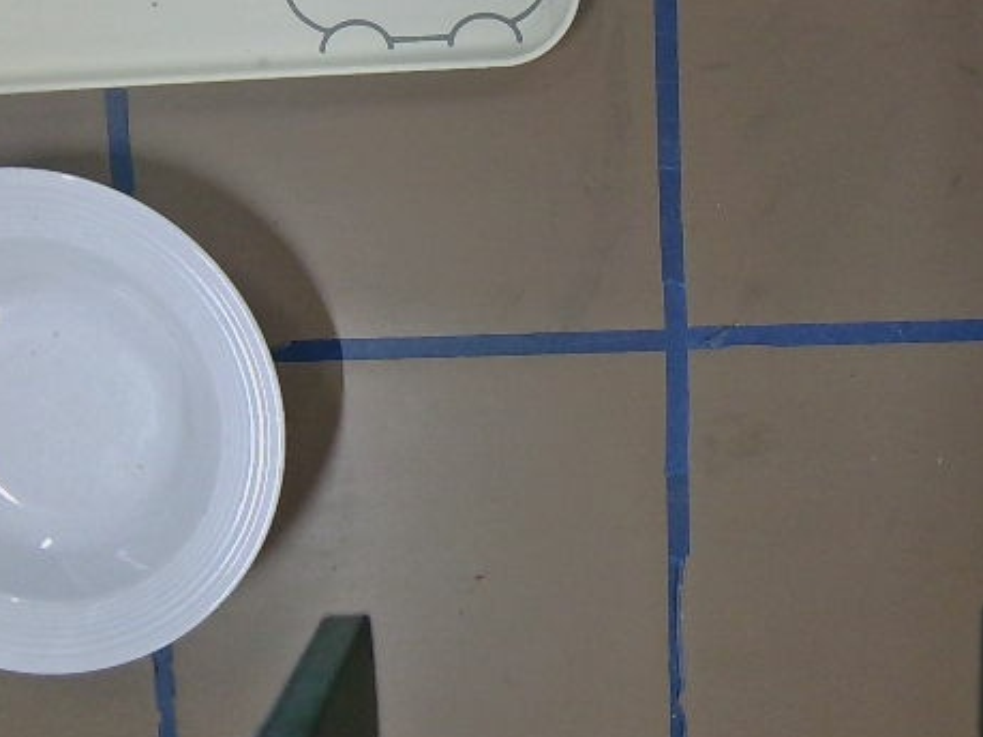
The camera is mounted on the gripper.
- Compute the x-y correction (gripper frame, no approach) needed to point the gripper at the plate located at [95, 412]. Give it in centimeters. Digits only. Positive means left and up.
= (24.1, -3.2)
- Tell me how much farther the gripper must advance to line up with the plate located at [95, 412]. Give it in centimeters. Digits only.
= 28.7
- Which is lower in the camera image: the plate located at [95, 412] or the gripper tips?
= the gripper tips
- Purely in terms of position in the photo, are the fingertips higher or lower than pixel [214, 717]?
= higher
